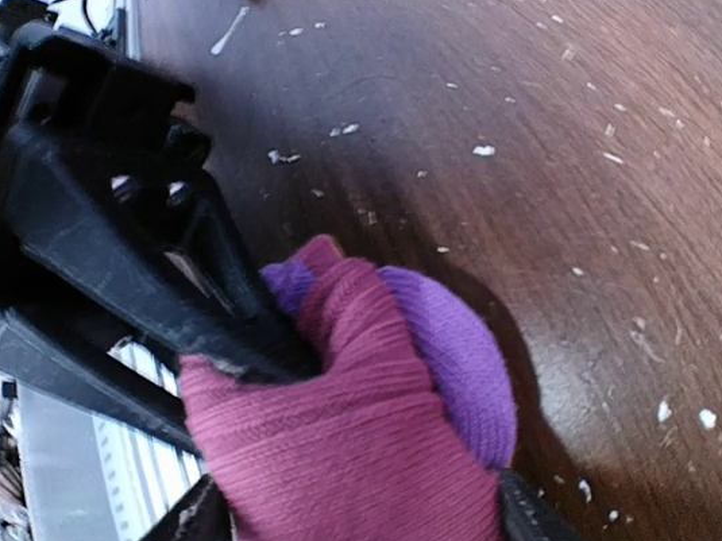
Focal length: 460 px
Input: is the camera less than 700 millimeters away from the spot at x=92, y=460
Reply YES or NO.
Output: YES.
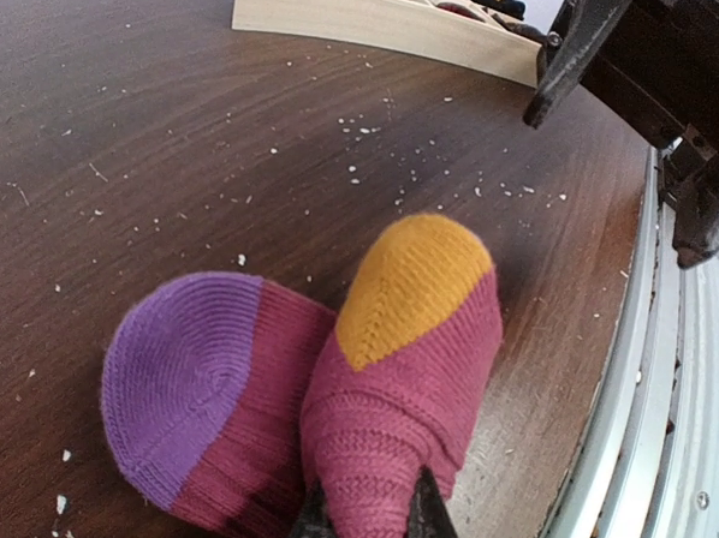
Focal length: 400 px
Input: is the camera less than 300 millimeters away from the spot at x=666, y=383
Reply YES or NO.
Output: YES.
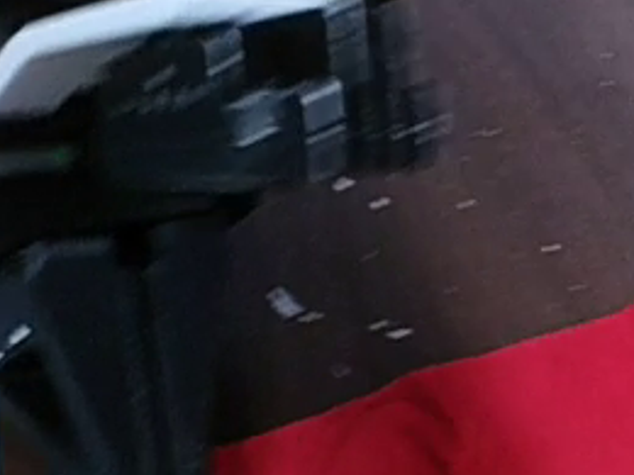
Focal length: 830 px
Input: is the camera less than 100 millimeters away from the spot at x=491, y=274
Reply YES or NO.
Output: NO.
